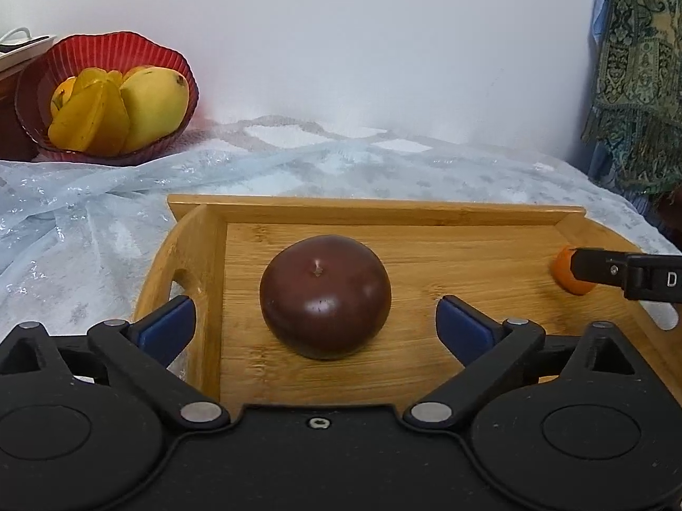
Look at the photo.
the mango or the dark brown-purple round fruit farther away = mango
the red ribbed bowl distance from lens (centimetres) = 43.9
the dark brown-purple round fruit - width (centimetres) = 6.4
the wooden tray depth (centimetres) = 29.5
